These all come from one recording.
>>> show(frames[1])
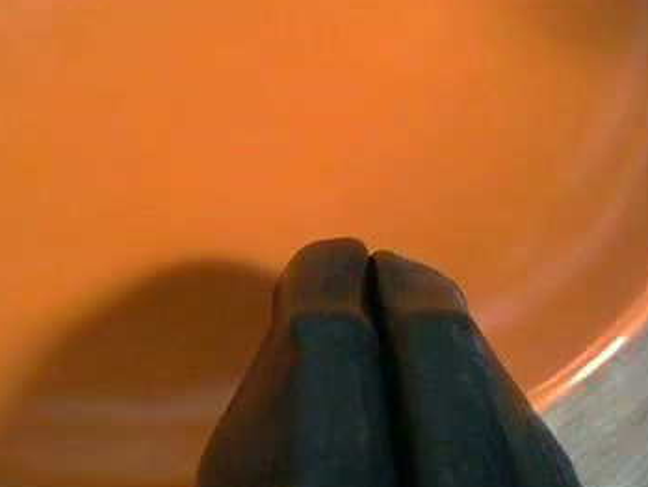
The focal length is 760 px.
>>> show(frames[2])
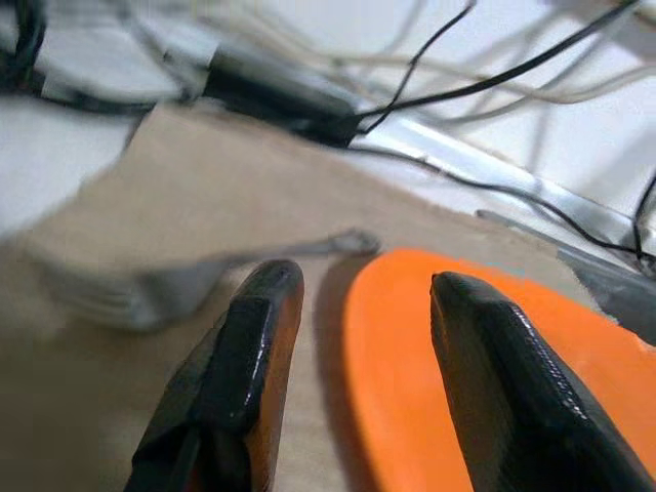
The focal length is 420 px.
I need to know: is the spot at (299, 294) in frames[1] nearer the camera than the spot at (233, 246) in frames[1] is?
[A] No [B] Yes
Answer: B
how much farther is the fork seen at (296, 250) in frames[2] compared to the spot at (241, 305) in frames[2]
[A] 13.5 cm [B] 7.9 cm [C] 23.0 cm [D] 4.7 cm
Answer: A
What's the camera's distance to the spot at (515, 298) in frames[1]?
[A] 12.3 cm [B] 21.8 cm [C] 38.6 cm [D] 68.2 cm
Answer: A
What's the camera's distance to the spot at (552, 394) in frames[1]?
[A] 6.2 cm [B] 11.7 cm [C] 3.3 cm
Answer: B
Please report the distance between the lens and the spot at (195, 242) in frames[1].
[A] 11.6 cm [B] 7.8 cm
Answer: A
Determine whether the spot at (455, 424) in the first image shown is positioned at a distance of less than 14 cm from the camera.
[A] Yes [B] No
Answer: A
